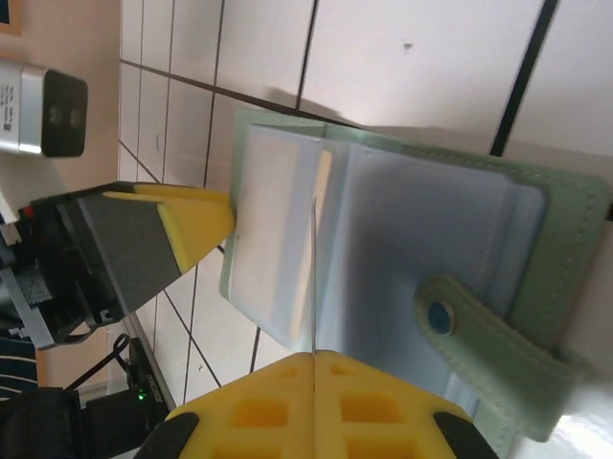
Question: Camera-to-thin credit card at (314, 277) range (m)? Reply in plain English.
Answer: The camera is 0.154m from the thin credit card at (314, 277).

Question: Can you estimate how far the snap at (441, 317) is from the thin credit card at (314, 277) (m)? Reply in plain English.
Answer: The distance is about 0.059m.

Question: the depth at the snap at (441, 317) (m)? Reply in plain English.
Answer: 0.107m, roughly.

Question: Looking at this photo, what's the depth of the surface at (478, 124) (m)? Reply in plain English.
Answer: About 0.108m from the camera.

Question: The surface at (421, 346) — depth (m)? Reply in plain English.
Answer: About 0.117m.

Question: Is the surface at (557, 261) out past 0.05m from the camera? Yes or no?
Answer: Yes.

